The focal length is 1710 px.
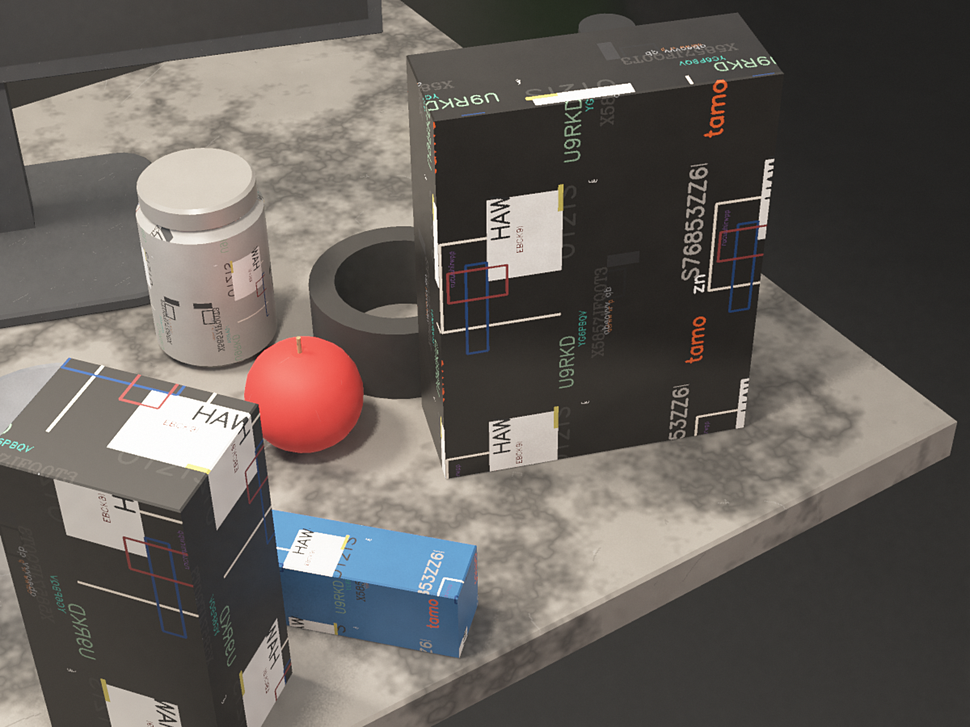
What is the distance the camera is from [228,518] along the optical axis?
0.72 meters

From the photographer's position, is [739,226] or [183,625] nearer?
[183,625]

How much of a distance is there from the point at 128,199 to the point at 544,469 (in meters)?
0.37

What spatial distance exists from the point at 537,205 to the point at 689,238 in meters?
0.09

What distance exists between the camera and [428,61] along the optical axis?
0.83 metres

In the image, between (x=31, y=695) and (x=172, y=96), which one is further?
(x=172, y=96)

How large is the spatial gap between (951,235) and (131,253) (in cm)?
176.3

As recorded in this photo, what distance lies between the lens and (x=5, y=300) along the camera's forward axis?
1053mm

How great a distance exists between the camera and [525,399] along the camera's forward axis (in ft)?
3.01

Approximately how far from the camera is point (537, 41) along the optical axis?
850 mm

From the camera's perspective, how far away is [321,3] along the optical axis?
1.05 meters

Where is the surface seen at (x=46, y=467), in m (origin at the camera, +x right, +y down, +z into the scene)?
(-0.178, 0.042, 0.694)

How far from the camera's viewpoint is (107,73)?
298.6cm

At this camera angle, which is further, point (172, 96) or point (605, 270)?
point (172, 96)

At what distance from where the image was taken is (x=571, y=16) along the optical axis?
123.06 inches

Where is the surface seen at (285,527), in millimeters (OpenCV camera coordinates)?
(-99, 82, 851)

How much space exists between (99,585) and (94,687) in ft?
0.24

